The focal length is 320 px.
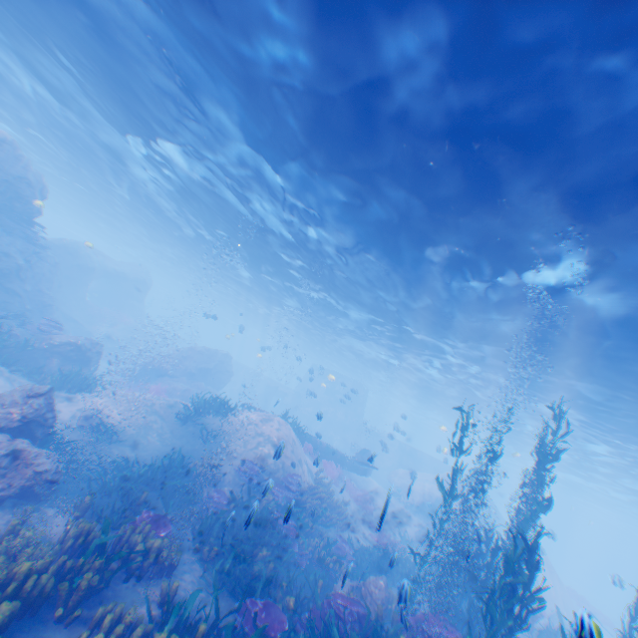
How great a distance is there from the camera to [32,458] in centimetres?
752

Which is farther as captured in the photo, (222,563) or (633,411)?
(633,411)

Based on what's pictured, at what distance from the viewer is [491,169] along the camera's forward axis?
27.8 ft

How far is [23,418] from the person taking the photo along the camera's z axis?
823 centimetres

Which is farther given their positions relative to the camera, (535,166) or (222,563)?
(222,563)

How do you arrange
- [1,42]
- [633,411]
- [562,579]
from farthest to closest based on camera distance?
[562,579]
[633,411]
[1,42]

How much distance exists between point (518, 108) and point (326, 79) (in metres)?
4.74

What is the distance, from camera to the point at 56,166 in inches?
1089

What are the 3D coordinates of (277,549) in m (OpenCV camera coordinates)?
(-1.39, 7.77, 10.73)

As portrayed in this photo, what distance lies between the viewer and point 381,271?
16.4 meters

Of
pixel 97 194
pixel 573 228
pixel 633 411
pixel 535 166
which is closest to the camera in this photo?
pixel 535 166

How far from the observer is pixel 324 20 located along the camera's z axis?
718 cm

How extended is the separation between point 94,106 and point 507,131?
18183mm

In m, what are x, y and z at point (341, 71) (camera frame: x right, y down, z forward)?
(0.56, -6.24, 8.03)

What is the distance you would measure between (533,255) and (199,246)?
84.0ft

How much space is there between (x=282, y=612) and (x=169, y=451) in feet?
27.0

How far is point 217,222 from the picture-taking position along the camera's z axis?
21234 mm

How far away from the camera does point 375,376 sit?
44406mm

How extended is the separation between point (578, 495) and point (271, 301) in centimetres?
6088

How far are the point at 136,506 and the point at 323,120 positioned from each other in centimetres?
1297

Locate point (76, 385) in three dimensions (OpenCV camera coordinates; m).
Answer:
(-11.96, 3.26, 15.71)

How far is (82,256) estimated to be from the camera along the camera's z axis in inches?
1128
